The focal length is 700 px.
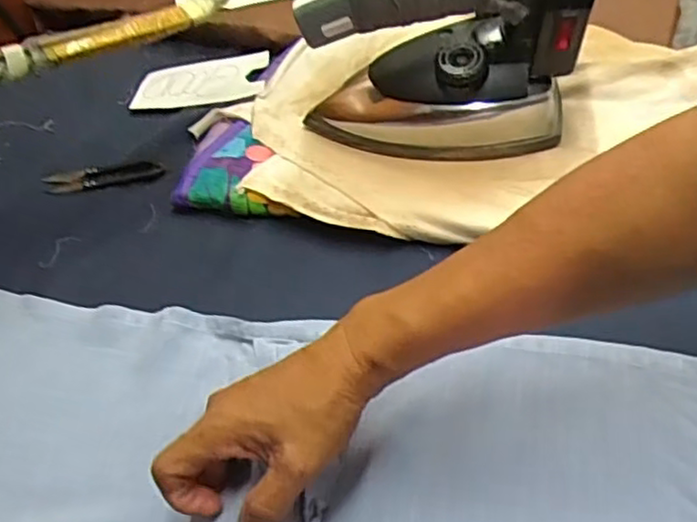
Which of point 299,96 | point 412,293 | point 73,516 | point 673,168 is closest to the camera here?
point 673,168

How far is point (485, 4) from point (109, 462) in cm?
37.3

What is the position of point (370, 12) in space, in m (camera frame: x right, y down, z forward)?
(0.015, -0.168, 0.475)

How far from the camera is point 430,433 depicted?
39.7 centimetres

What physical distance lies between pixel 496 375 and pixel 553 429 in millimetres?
44

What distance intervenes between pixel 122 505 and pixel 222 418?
0.341ft

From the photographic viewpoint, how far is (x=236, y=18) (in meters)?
0.69

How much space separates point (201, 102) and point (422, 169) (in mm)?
231

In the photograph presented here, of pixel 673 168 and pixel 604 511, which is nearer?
pixel 673 168

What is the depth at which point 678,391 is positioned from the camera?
40.8 centimetres

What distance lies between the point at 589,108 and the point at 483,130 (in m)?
0.10

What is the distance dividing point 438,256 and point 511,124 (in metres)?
0.11

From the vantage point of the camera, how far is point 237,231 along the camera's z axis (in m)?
0.53

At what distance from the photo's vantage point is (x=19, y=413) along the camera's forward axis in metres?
0.44

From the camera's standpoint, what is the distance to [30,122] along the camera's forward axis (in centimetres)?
64.6

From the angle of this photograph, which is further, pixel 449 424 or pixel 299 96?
pixel 299 96

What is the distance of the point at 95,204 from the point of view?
568 mm

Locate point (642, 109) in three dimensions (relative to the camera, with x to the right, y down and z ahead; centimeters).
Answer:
(22.3, -11.5, 53.1)

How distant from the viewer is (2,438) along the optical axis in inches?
16.95

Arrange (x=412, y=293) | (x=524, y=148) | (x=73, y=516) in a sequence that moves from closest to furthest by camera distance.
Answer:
(x=412, y=293), (x=73, y=516), (x=524, y=148)

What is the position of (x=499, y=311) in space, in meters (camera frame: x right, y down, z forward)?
(0.071, 0.024, 0.332)

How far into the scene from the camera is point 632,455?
0.38m

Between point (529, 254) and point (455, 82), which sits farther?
point (455, 82)
